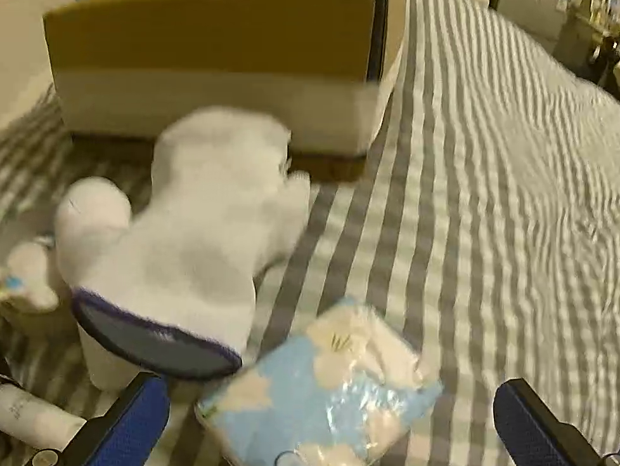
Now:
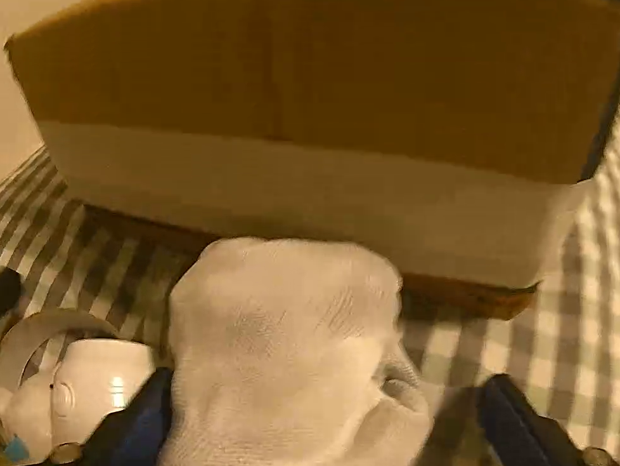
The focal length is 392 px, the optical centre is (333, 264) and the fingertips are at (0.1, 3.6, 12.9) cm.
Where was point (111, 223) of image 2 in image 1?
[90, 149]
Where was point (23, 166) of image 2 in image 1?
[15, 120]
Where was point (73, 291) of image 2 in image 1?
[58, 190]
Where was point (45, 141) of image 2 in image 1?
[52, 90]
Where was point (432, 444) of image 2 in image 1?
[307, 232]
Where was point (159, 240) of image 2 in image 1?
[125, 158]
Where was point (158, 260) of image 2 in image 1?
[123, 171]
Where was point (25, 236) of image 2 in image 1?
[22, 160]
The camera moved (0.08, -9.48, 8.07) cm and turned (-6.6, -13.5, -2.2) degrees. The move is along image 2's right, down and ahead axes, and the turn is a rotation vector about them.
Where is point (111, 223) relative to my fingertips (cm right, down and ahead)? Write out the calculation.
In image 1: (90, 149)
Lens distortion: too large to triangulate
Depth by eye ≈ 16.8 cm
Right of the camera ≈ -10.8 cm
Down from the camera ≈ -2.0 cm
Offset = (right, down, depth) - fingertips = (-10.8, -2.0, 16.8) - (0.1, 3.6, 12.9) = (-10.9, -5.6, 3.9) cm
If I closed now, would that point be between the fingertips? no
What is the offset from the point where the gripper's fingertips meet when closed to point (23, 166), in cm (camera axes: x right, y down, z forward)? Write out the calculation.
In image 1: (15, 120)
Lens distortion: too large to triangulate
Depth by eye ≈ 20.4 cm
Right of the camera ≈ -21.8 cm
Down from the camera ≈ -6.9 cm
Offset = (right, down, depth) - fingertips = (-21.8, -6.9, 20.4) - (0.1, 3.6, 12.9) = (-21.9, -10.5, 7.5) cm
If I closed now, would that point be between the fingertips? no
